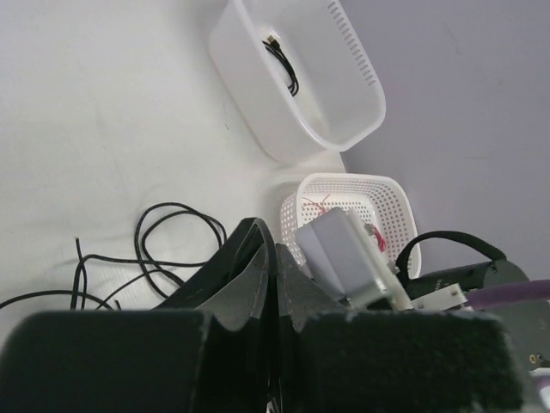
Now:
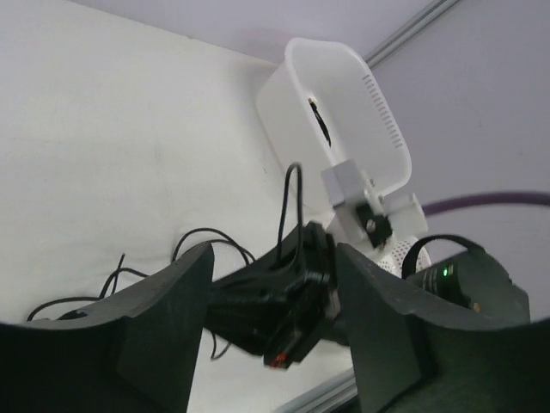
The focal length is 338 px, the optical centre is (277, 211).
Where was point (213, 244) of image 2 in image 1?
[178, 216]
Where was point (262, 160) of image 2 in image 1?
[223, 115]
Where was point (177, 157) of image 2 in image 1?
[124, 126]
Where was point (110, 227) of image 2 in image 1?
[59, 215]
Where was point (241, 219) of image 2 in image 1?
[206, 185]
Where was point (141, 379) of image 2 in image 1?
on the gripper
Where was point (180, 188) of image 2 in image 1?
[133, 161]
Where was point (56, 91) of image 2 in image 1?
out of view
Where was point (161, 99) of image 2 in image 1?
[94, 58]
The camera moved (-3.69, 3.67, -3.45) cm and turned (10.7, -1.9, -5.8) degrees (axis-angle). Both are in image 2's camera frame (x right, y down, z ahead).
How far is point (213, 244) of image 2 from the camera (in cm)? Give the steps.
Same point in image 1: (178, 216)
Lens distortion: small
Without the rotation = (178, 216) rotated by (-10.7, 1.9, 5.8) degrees = (185, 270)
Parallax in x = 185 - 213 = -28 px
Pixels from centre = 185 - 277 = -92 px
Depth = (focal length * move right - pixels from centre * move ahead) / parallax = (338 * (-3.69) - (-92) * (-3.45)) / (-28) = (-1247.22 - 317.4) / (-28) = -1564.62 / (-28) = 55.9 cm
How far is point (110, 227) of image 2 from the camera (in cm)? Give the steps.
Same point in image 1: (59, 215)
Lens distortion: small
Without the rotation = (59, 215) rotated by (-10.7, 1.9, 5.8) degrees = (69, 257)
Parallax in x = 69 - 110 = -41 px
Pixels from centre = 69 - 277 = -208 px
Depth = (focal length * move right - pixels from centre * move ahead) / parallax = (338 * (-3.69) - (-208) * (-3.45)) / (-41) = (-1247.22 - 717.6) / (-41) = -1964.82 / (-41) = 47.9 cm
